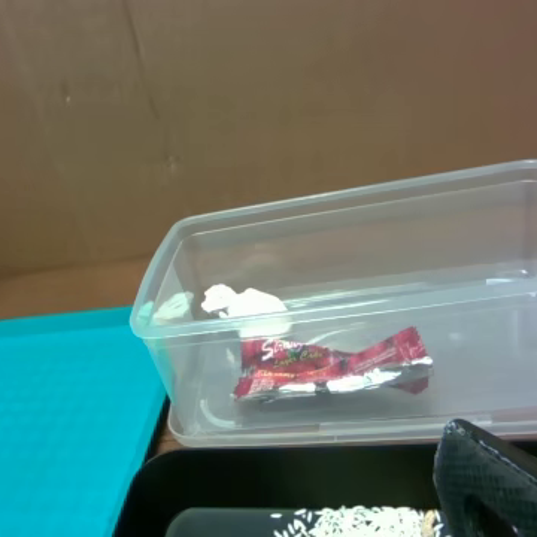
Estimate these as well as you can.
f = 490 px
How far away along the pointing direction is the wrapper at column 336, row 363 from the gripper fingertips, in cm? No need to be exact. Close to 19cm.
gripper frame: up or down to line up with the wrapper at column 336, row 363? The gripper should go down.
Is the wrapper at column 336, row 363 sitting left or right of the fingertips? Right, as far as I can tell.
